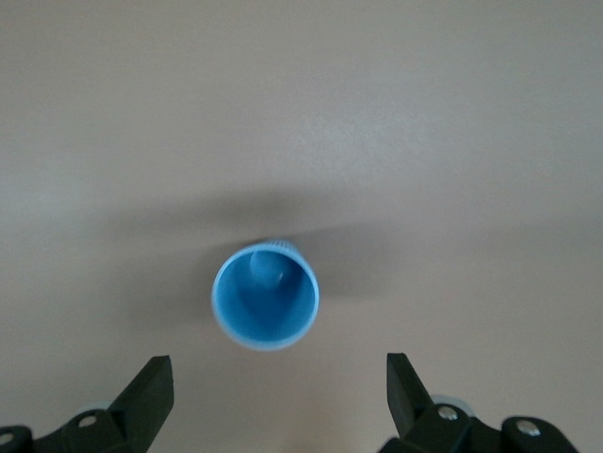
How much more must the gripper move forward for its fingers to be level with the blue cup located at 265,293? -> The approach depth from the fingertips to the blue cup located at 265,293 is about 0.217 m.
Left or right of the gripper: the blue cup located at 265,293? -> From the hand's current position, the blue cup located at 265,293 is to the left.
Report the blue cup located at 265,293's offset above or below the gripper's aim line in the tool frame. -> For the arm to point straight at the blue cup located at 265,293, its up/down shift in the tool frame is 0.034 m down.
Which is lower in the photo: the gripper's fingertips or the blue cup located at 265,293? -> The gripper's fingertips are lower in the photo.
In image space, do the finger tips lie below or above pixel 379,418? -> In the picture, the finger tips are above pixel 379,418.
